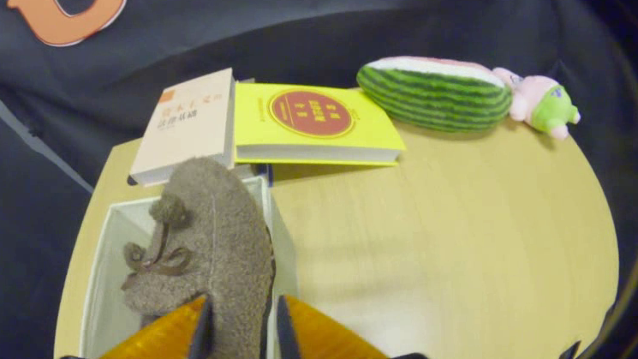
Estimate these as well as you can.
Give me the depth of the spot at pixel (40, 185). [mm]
About 549 millimetres

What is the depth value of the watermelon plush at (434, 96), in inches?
About 16.5 inches

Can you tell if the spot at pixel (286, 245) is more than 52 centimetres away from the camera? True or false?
False

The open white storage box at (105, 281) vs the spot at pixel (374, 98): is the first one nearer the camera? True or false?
True

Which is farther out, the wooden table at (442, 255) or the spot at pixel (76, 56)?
The spot at pixel (76, 56)

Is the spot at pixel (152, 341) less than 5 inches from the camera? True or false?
True

